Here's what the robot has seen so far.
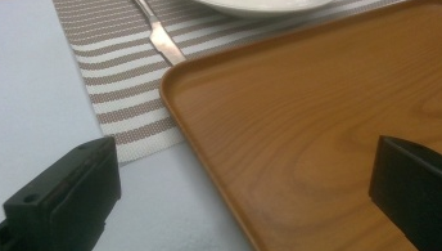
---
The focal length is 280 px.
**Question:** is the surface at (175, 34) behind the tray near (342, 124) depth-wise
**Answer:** yes

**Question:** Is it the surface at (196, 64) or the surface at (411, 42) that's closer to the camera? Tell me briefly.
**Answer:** the surface at (196, 64)

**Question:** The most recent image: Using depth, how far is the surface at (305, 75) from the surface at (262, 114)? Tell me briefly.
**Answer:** About 6.4 cm.

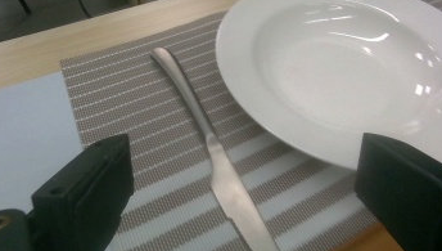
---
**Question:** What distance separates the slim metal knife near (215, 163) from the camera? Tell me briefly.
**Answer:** 19.5 cm or so.

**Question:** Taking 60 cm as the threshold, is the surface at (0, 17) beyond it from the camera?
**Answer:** yes

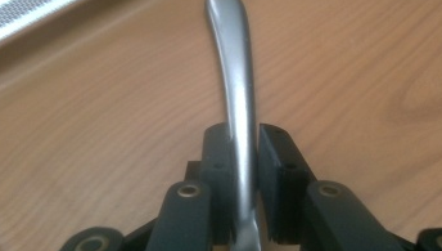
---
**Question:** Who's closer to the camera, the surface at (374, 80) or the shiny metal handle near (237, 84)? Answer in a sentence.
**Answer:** The nearer one is the shiny metal handle near (237, 84).

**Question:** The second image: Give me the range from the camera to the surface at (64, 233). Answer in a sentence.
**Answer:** The surface at (64, 233) sits about 6.0 cm away.

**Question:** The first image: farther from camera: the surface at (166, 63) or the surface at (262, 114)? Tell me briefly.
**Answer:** The surface at (166, 63), by depth.

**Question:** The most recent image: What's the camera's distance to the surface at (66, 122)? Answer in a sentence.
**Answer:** That's 11.5 cm.

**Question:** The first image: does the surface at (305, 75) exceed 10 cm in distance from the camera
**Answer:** yes

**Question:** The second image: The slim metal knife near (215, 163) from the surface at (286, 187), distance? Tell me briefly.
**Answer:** Estimated: 5.1 cm.

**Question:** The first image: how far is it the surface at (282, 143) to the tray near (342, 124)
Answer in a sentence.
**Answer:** That's roughly 5.1 cm.

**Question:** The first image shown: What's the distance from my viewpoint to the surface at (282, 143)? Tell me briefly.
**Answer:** About 19.0 cm from the camera.

